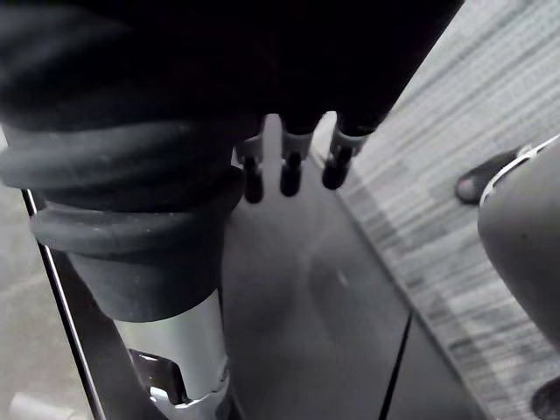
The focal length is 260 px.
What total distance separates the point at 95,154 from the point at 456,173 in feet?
1.99

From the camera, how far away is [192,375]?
2.66 inches

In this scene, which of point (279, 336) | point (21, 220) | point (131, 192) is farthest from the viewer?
point (279, 336)

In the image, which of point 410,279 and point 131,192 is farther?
point 410,279

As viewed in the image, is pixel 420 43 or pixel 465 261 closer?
pixel 420 43

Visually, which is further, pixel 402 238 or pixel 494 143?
pixel 402 238

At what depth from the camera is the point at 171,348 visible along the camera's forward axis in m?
0.06

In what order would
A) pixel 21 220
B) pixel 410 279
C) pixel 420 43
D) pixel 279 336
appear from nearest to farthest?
pixel 420 43, pixel 21 220, pixel 279 336, pixel 410 279

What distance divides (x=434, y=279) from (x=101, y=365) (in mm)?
604

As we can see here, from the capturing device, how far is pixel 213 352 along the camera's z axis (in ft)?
0.23

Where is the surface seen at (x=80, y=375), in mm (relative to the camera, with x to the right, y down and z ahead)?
(-58, 47, 78)

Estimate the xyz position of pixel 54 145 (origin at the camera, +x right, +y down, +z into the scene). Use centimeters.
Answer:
(-3.4, -1.1, 4.0)

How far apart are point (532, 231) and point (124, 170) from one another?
0.461ft

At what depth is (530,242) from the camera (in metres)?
0.10

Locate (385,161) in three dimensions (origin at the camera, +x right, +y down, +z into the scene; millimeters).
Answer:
(244, -127, 577)

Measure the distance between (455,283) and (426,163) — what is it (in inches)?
9.72

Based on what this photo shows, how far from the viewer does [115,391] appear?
81 millimetres

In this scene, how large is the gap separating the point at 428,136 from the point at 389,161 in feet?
0.27

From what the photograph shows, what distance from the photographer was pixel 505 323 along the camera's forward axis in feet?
1.58

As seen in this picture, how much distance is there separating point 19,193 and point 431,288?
633 millimetres

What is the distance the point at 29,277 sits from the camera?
0.08 meters

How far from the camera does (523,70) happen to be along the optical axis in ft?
1.43

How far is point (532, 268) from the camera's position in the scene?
0.345 feet
